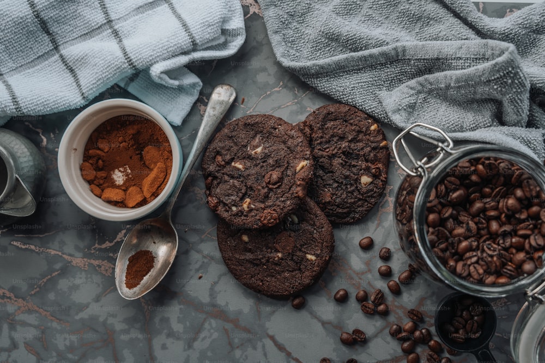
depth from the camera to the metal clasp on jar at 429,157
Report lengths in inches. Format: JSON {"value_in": 14}
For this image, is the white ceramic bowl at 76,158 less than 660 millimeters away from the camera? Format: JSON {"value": true}
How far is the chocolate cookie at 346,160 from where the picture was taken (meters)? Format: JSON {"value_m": 0.41}
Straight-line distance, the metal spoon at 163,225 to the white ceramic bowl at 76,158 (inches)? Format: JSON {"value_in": 3}
